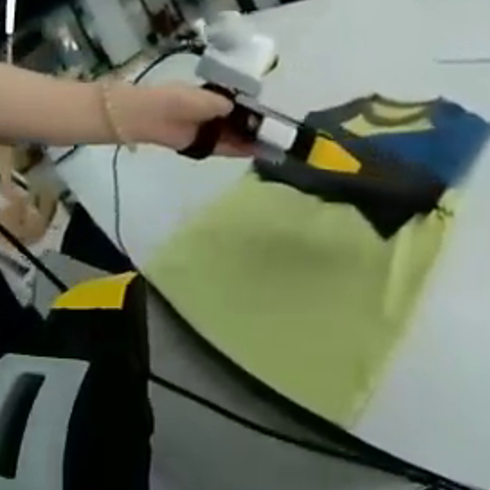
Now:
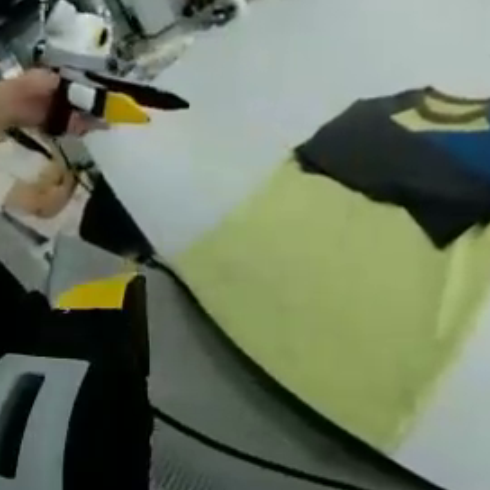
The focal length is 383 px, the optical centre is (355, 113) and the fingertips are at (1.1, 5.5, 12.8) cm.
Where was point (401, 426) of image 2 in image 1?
[357, 402]
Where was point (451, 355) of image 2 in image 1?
[398, 335]
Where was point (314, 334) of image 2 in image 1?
[274, 323]
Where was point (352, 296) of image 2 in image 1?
[306, 287]
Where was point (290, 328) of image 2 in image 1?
[252, 320]
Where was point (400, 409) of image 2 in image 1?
[355, 387]
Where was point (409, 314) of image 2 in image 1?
[358, 300]
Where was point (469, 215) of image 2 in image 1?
[411, 207]
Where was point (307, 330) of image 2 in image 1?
[267, 321]
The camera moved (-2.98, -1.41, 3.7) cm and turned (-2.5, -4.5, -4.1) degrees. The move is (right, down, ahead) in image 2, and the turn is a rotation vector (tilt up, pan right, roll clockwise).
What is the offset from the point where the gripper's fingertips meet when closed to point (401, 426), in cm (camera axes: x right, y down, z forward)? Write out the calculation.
In image 1: (357, 402)
Lens distortion: too large to triangulate
Estimated depth ~ 21.3 cm
Right of the camera ~ 3.4 cm
Down from the camera ~ 23.4 cm
Offset = (right, down, depth) - fingertips = (3.4, 23.4, 21.3) - (1.1, 5.5, 12.8) = (2.3, 17.9, 8.5) cm
Would closing now pinch that exact spot? no
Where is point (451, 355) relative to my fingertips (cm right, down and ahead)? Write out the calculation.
In image 1: (398, 335)
Lens distortion: too large to triangulate
Estimated depth ~ 25.3 cm
Right of the camera ~ 7.6 cm
Down from the camera ~ 19.3 cm
Offset = (right, down, depth) - fingertips = (7.6, 19.3, 25.3) - (1.1, 5.5, 12.8) = (6.5, 13.8, 12.5) cm
Would closing now pinch that exact spot? no
